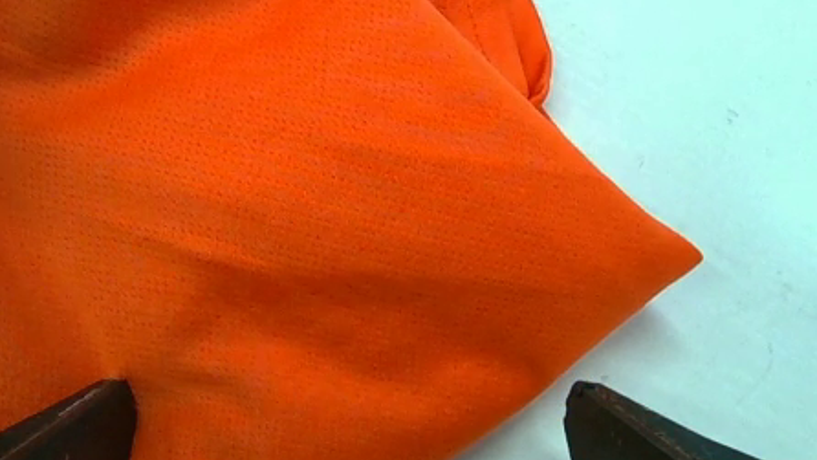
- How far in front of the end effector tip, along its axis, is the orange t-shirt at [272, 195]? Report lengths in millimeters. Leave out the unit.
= 25
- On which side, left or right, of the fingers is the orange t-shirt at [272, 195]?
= left
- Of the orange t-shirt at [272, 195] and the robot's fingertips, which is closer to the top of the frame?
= the orange t-shirt at [272, 195]
